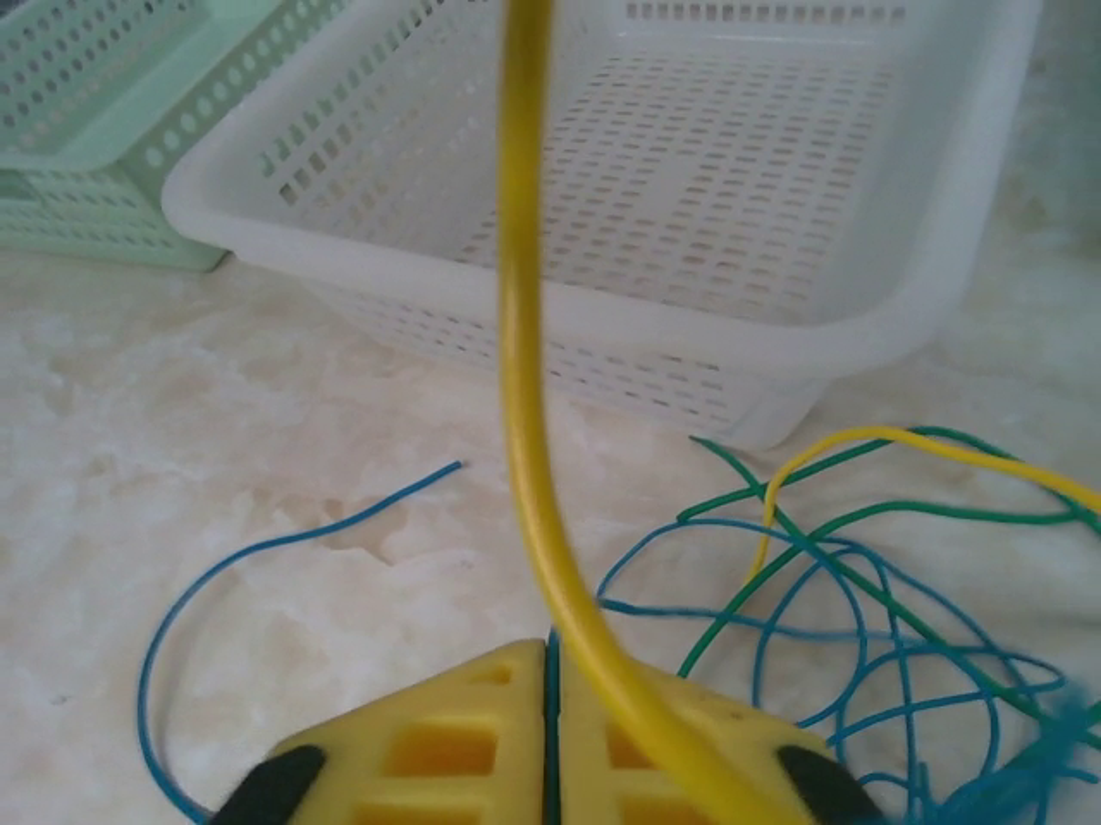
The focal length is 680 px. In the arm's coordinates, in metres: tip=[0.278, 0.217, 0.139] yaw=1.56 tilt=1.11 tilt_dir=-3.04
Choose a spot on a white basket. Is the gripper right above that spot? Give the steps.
White basket: pixel (775, 171)
Going straight down, the gripper lands at: (650, 806)
Gap right in the image ≈ 0.088 m
Gap up in the image ≈ 0.269 m
Image right, in the arm's axes = (cos(yaw), sin(yaw)) = (cos(1.56), sin(1.56)) = (0.011, 1.000)
Image up, in the arm's axes = (-sin(yaw), cos(yaw)) = (-1.000, 0.011)
Move = gap right × image right + gap up × image up = 0.088 × (0.011, 1.000) + 0.269 × (-1.000, 0.011) = (-0.268, 0.091) m
Target = tip + move = (0.278, 0.217) + (-0.268, 0.091) = (0.010, 0.308) m
Length of the move = √((-0.268)² + 0.091²) = 0.283 m
Lined up (within 0.02 m)? 0.283 ≥ 0.02, so no
